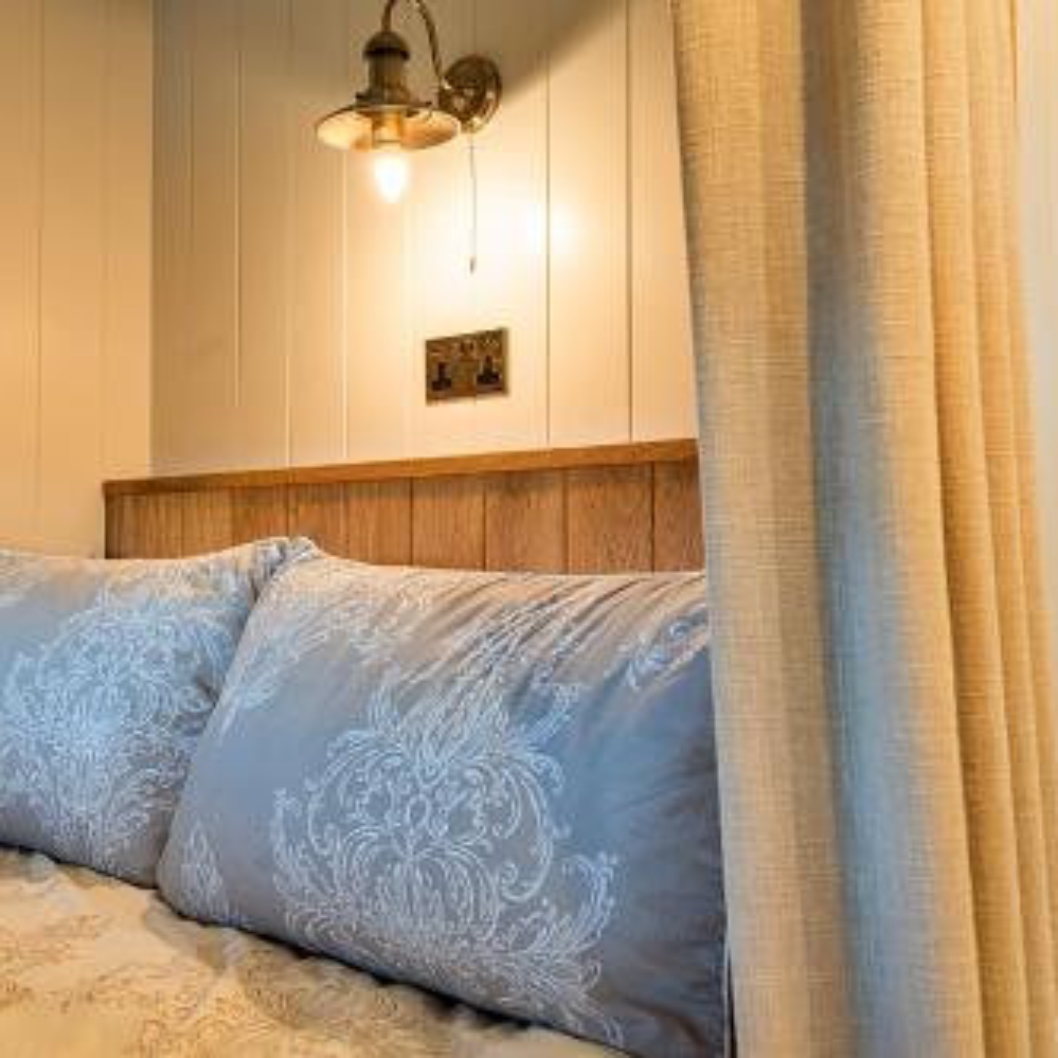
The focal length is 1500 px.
how far apart the wooden headboard seen at (436, 513) and the blue patterned pillow seen at (55, 694) I get 0.65m.
Where along the depth axis is the wooden headboard seen at (436, 513), counting from the camera? Roughly 2.38m from the viewpoint.
What's the camera's distance to the glass lamp shade seen at (389, 125)? Roughly 2.24m from the viewpoint.
Find the depth of the blue patterned pillow seen at (55, 694). The depth is 2.17m.
Is the spot at pixel (849, 894) or is the spot at pixel (217, 49) the farther one from the camera? The spot at pixel (217, 49) is the farther one.
depth from camera for the spot at pixel (805, 471) It's about 1.30m away.
Estimate depth: the spot at pixel (52, 370). Looks like 2.87m.
